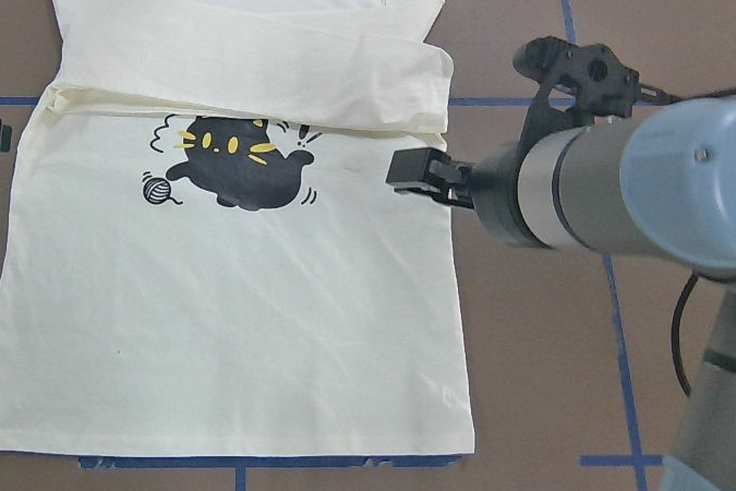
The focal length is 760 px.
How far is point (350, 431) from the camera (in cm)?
76.5
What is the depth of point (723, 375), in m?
0.408
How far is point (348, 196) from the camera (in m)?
0.851
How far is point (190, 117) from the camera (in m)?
0.890
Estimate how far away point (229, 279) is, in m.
0.820
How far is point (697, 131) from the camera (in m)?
0.348
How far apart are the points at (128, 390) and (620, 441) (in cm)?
50.0
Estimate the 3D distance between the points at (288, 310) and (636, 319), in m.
0.371
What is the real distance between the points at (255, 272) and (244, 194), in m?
0.089
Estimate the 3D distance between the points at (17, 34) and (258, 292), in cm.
43.7
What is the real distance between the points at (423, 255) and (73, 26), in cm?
48.3
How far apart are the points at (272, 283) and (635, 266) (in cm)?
39.5
